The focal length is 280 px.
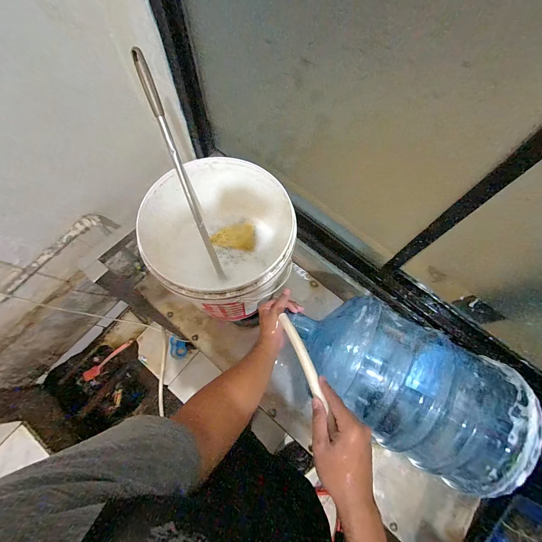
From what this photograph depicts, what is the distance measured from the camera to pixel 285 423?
677 millimetres

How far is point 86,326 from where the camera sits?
128.3 cm

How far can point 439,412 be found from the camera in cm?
46.4

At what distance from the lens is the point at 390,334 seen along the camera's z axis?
1.679ft

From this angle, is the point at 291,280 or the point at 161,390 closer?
the point at 291,280

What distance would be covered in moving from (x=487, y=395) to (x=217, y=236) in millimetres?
659

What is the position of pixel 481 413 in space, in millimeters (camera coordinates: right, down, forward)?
(347, 235, 457)

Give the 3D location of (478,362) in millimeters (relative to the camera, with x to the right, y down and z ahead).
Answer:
(387, 172, 516)

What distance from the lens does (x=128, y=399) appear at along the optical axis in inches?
57.89

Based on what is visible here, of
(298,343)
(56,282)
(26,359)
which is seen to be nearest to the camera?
(298,343)

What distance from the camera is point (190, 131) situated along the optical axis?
0.85 metres

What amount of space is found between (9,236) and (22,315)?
333 millimetres

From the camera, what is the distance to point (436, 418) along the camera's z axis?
1.527 feet

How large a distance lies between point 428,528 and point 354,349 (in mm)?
485

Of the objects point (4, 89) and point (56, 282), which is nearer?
point (4, 89)

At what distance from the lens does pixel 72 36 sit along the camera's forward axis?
71.4cm

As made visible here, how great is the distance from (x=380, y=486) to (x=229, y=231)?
28.27 inches

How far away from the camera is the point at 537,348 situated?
2.128 ft

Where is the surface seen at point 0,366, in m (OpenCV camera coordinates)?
(-1.005, 0.354, 1.027)

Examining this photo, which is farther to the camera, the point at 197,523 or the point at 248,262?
the point at 248,262

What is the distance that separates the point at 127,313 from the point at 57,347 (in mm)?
309

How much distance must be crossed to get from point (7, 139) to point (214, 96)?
561 mm

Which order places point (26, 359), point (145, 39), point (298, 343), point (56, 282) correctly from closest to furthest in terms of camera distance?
1. point (298, 343)
2. point (145, 39)
3. point (56, 282)
4. point (26, 359)
